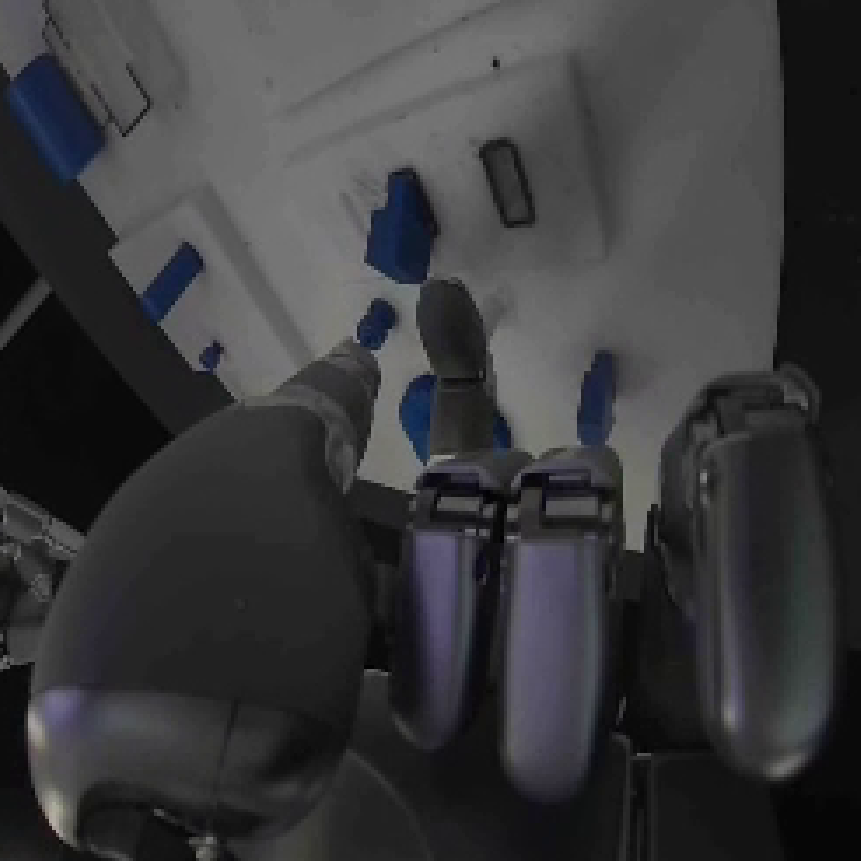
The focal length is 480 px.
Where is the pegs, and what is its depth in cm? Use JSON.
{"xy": [400, 218], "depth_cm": 14.3}
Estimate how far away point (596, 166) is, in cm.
11.6
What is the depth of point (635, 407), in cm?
16.5
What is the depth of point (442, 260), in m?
0.16
